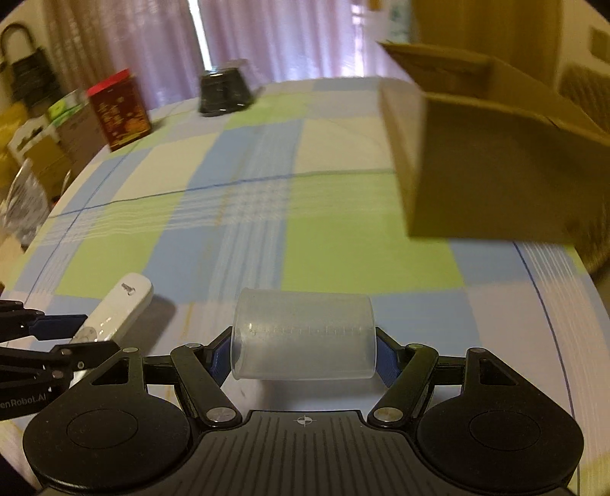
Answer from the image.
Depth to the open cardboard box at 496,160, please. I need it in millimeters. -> 164
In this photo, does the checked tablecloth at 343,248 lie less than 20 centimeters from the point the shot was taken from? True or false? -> False.
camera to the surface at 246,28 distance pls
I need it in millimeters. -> 1060
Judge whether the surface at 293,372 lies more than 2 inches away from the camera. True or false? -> True.
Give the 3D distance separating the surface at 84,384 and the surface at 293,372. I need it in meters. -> 0.08
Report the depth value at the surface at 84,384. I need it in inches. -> 2
